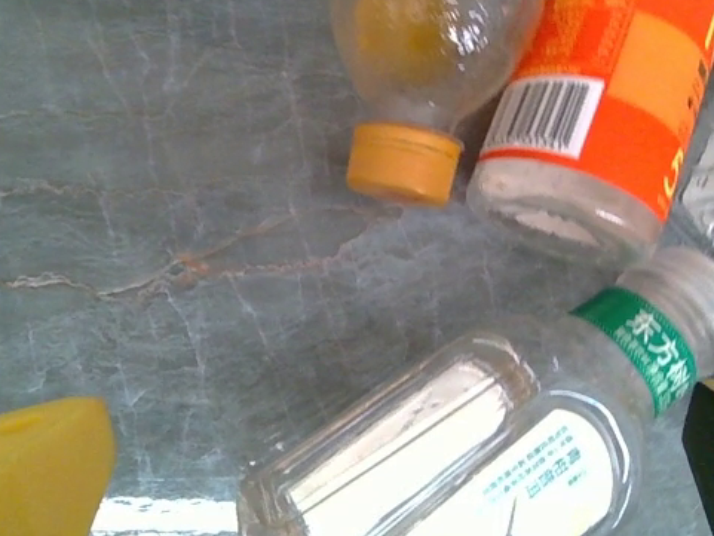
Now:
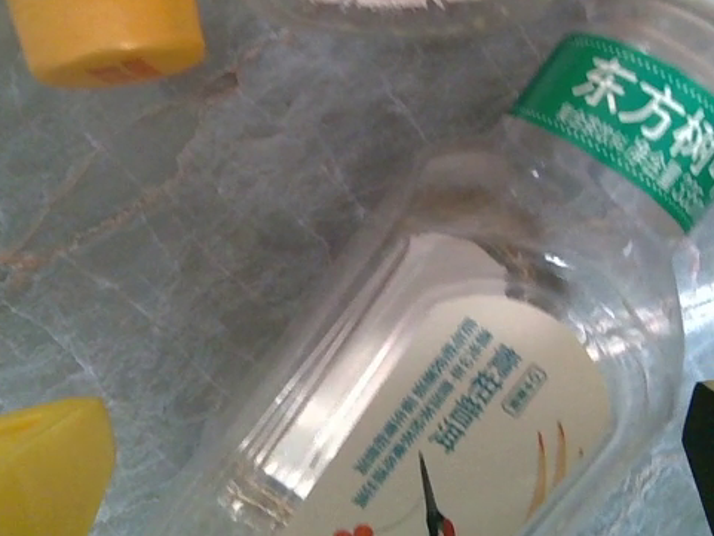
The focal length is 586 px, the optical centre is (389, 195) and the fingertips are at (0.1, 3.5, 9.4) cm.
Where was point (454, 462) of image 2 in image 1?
[529, 507]
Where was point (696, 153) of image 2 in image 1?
[676, 380]
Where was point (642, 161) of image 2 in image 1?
[653, 373]
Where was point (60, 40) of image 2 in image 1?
[378, 169]
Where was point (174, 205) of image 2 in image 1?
[323, 276]
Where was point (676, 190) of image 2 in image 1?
[661, 396]
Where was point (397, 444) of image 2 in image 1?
[507, 484]
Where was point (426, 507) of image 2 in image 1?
[508, 528]
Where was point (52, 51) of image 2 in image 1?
[371, 173]
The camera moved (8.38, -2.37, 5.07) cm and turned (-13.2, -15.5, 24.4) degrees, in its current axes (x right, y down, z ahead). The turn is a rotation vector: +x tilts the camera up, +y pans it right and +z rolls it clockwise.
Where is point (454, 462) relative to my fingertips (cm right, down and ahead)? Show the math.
In image 1: (529, 507)
Lens distortion: small
Without the rotation = (529, 507) rotated by (13.2, 15.5, -24.4) degrees = (789, 261)
Parallax in x = 789 − 454 = 335 px
Pixels from centre = 789 − 389 = 400 px
Depth = (focal length × move right − pixels from centre × move ahead) / parallax = (586 × 8.38 − 400 × 5.07) / 335 = (4910.68 − 2028) / 335 = 2882.68 / 335 = 8.6 cm
Right of the camera = (x − centre x) × depth / focal length = (454 − 389) × 8.6 / 586 = 1.0 cm
Down from the camera = (y − centre y) × depth / focal length = (462 − 195) × 8.6 / 586 = 3.9 cm
From the fingertips = (right, down, depth) − fingertips = (1.0, 3.9, 8.6) − (0.1, 3.5, 9.4) = (0.9, 0.4, -0.8) cm
Is that point where the fingertips would close? yes
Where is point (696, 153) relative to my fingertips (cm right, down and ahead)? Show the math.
In image 1: (676, 380)
Lens distortion: small
Without the rotation = (676, 380) rotated by (13.2, 15.5, -24.4) degrees = (929, 71)
Parallax in x = 929 − 696 = 233 px
Pixels from centre = 929 − 389 = 540 px
Depth = (focal length × move right − pixels from centre × move ahead) / parallax = (586 × 8.38 − 540 × 5.07) / 233 = (4910.68 − 2737.8) / 233 = 2172.88 / 233 = 9.3 cm
Right of the camera = (x − centre x) × depth / focal length = (696 − 389) × 9.3 / 586 = 4.9 cm
Down from the camera = (y − centre y) × depth / focal length = (153 − 195) × 9.3 / 586 = -0.7 cm
From the fingertips = (right, down, depth) − fingertips = (4.9, -0.7, 9.3) − (0.1, 3.5, 9.4) = (4.8, -4.2, -0.1) cm
Is that point where the fingertips would close? no
